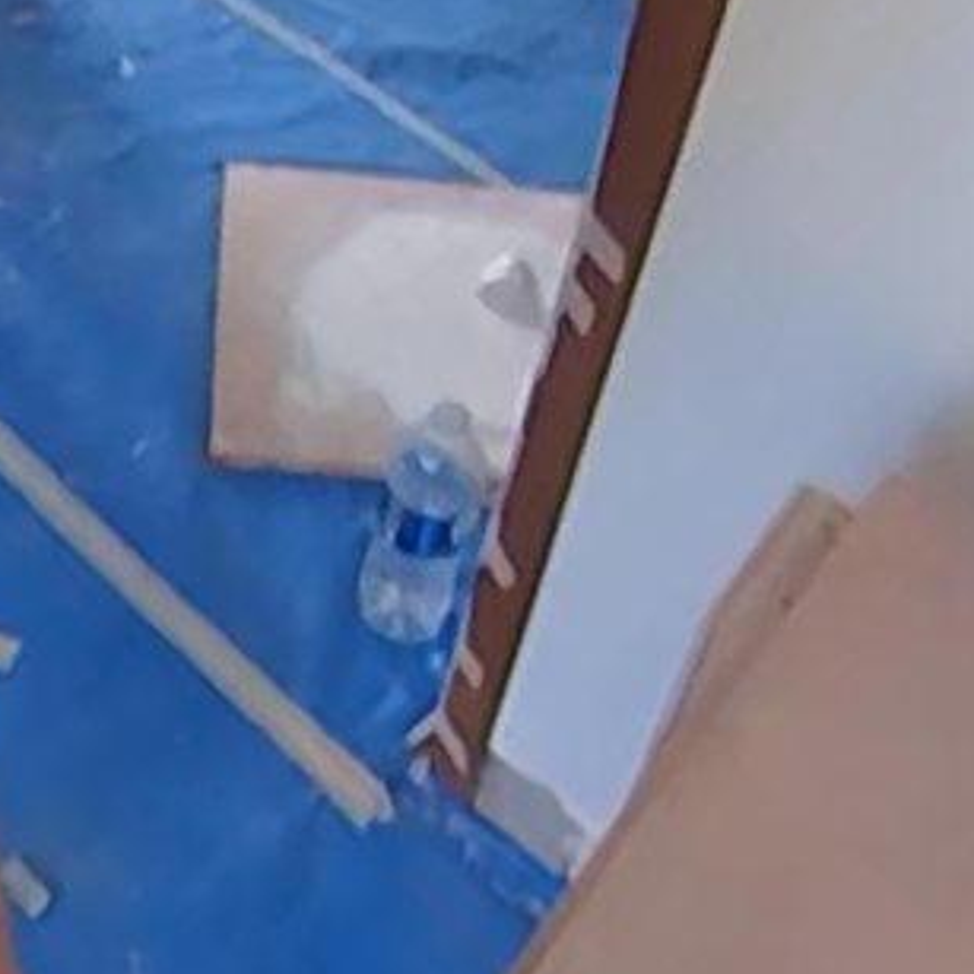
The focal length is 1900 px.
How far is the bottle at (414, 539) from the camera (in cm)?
158.2
